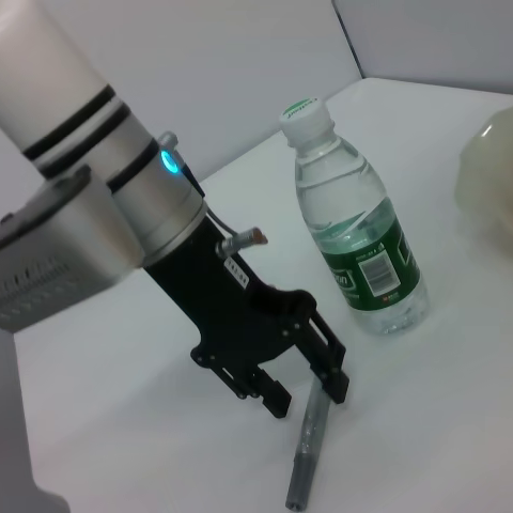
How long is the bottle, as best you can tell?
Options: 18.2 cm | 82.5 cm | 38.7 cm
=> 18.2 cm
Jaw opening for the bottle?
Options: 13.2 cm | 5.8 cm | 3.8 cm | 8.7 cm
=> 5.8 cm
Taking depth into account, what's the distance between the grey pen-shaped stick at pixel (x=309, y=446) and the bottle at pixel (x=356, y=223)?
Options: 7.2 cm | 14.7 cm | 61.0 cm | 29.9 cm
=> 14.7 cm
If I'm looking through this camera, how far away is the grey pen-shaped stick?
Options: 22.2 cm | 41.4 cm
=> 41.4 cm
